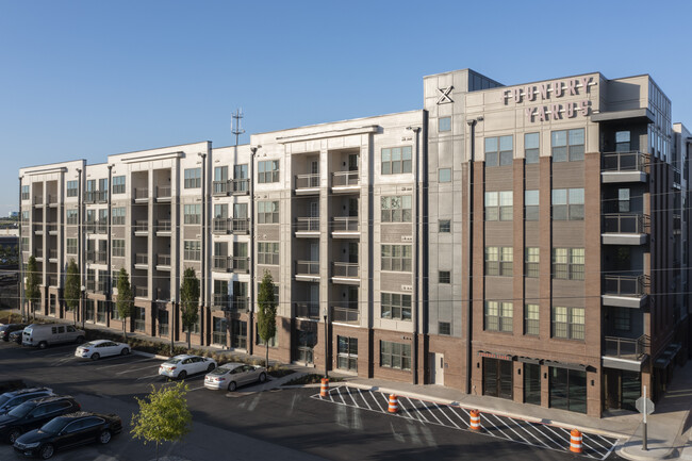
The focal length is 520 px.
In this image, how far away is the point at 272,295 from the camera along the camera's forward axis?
37.7 metres

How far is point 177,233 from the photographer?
1813 inches

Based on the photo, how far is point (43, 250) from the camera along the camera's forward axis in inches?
2338

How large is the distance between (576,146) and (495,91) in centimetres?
569

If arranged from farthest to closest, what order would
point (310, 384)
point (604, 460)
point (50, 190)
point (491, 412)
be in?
point (50, 190) → point (310, 384) → point (491, 412) → point (604, 460)

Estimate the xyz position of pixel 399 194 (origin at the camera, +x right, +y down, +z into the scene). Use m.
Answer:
(3.48, -2.34, 33.91)

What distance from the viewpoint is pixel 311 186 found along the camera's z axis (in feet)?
127

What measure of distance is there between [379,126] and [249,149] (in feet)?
38.9

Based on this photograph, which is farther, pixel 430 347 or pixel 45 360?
pixel 45 360

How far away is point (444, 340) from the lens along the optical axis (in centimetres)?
3222

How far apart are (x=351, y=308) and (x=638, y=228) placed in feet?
60.9

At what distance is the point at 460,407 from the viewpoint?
2884cm

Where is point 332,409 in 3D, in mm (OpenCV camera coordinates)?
(-727, 9769, 28609)

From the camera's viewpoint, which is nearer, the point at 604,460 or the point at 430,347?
the point at 604,460

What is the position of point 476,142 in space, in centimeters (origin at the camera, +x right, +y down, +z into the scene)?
(776, -526, 3116)

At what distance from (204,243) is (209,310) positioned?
5.62 metres

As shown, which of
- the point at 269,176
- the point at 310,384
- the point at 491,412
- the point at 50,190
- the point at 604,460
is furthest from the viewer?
the point at 50,190

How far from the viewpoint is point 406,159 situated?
33.7 meters

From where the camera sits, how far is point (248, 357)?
129 ft

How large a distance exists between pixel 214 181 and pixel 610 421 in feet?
108

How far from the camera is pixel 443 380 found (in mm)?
32375

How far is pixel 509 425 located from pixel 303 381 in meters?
13.1

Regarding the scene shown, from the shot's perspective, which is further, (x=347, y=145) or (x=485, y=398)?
(x=347, y=145)
